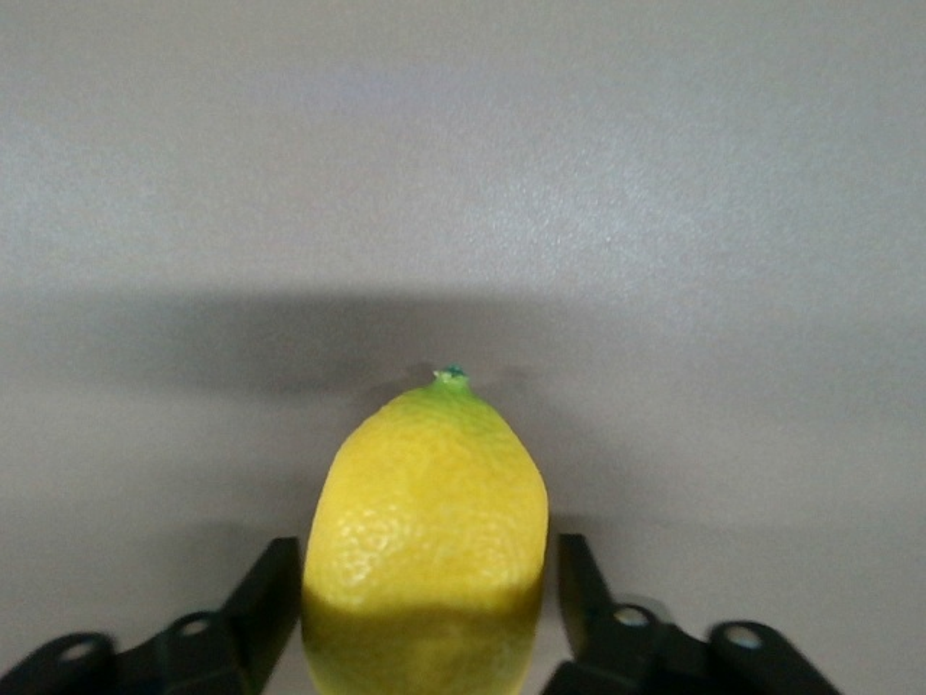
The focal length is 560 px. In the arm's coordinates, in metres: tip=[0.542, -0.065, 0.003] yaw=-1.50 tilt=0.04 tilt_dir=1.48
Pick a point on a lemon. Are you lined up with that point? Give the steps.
Lemon: at (423, 579)
Where the gripper would land: (429, 553)
Error right in the picture ~ 0.004 m
Error up in the picture ~ 0.020 m (as if seen from straight overhead; perspective puts the point's pixel below the landing spot)
Picture right, in the arm's axes = (cos(yaw), sin(yaw)) = (cos(-1.50), sin(-1.50)) = (0.071, -0.997)
Picture up, in the arm's axes = (-sin(yaw), cos(yaw)) = (0.997, 0.071)
Move = error right * picture right + error up * picture up = 0.004 * (0.071, -0.997) + 0.020 * (0.997, 0.071) = (0.020, -0.003) m
New position = tip + move = (0.542, -0.065) + (0.020, -0.003) = (0.562, -0.068) m
Length of the move = sqrt(0.020**2 + (-0.003)**2) = 0.02022 m
Lined up (within 0.02 m)? 0.02022 >= 0.02, so no
